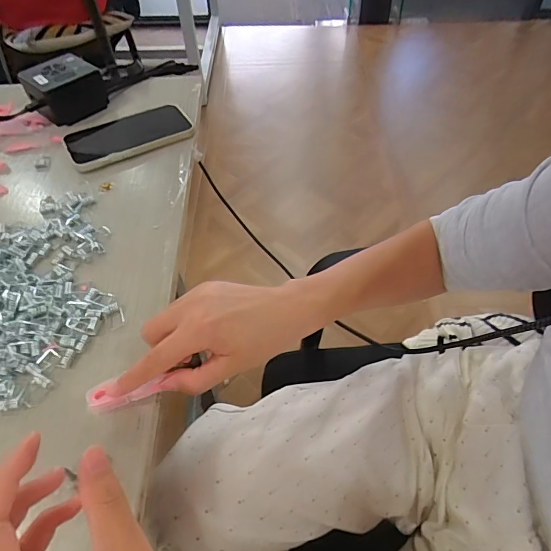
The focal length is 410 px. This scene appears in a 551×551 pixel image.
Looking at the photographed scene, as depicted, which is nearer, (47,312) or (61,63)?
(47,312)

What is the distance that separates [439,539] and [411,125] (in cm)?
177.1

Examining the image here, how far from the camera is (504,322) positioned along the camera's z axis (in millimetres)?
614

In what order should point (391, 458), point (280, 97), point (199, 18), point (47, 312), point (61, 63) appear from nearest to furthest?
point (47, 312) → point (391, 458) → point (61, 63) → point (280, 97) → point (199, 18)

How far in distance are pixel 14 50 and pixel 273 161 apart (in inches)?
36.03

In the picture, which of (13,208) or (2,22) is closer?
(13,208)

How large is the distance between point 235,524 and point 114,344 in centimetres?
17.0

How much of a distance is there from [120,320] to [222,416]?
0.137 metres

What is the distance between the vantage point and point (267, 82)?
205.1cm

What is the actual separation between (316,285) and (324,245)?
47.02 inches

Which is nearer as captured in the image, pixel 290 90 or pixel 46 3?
pixel 46 3

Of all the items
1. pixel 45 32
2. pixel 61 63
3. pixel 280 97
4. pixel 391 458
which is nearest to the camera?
pixel 391 458

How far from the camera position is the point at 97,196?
1.436 ft

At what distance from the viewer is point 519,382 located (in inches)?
15.90

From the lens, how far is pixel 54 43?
122.1 centimetres

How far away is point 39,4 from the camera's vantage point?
1.226 meters

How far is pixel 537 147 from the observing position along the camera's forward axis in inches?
75.25

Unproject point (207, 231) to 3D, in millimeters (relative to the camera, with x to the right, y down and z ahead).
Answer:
(-227, -146, 1379)

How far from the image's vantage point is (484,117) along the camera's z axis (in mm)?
1833

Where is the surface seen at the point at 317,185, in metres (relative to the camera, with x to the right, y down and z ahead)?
(0.170, -0.367, 1.673)

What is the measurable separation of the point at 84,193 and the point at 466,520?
482 mm

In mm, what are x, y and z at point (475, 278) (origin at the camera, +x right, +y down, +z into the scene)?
(166, 2, 336)

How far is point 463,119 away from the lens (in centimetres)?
179.6
